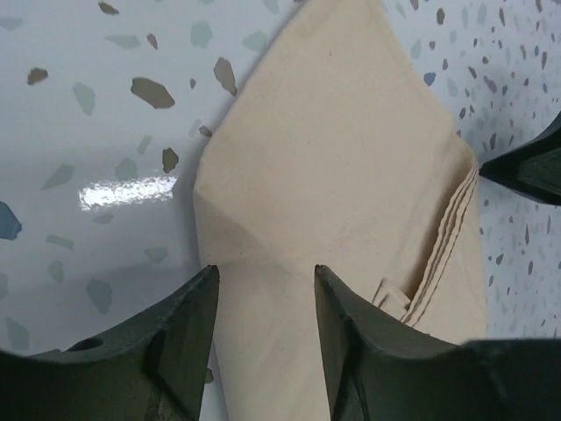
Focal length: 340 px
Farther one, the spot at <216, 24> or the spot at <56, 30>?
the spot at <216, 24>
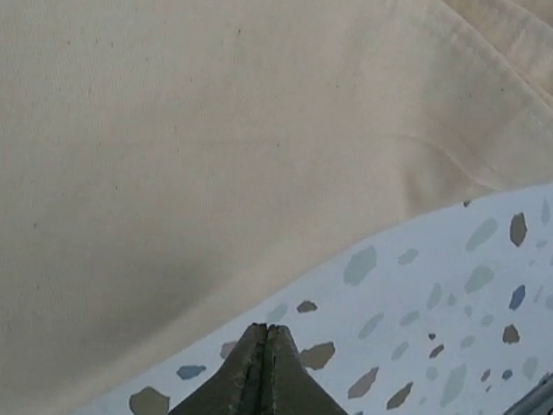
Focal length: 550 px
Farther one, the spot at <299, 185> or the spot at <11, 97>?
the spot at <299, 185>
